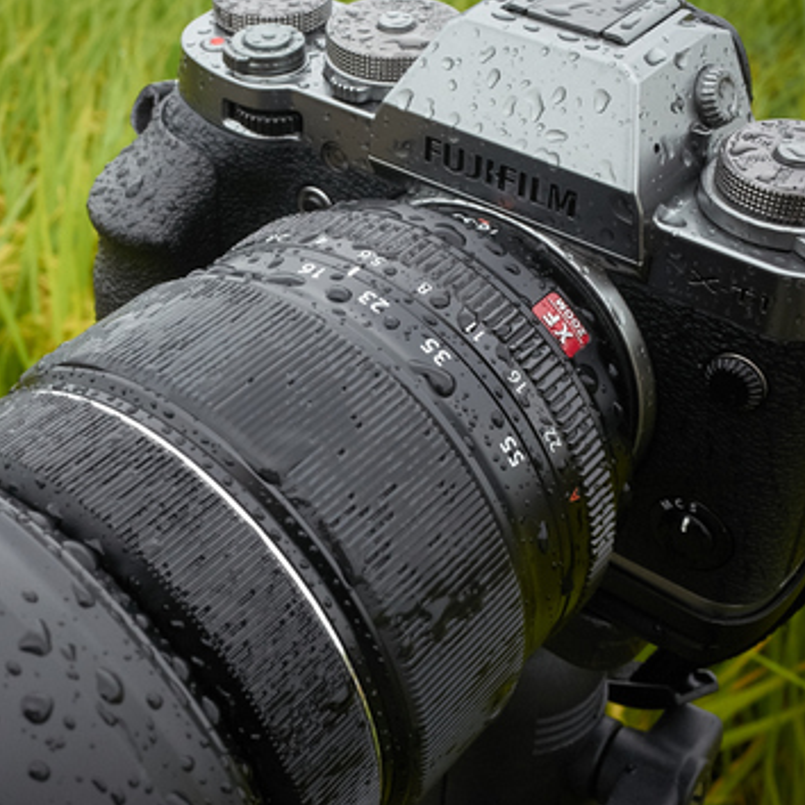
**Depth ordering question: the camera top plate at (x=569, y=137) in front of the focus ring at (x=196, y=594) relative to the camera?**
No.

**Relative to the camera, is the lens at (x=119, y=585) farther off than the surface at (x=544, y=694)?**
No.

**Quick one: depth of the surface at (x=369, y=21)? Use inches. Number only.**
11.6

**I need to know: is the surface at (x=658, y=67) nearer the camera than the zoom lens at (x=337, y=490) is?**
No.

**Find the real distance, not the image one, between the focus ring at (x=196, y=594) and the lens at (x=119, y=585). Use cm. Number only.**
1.0

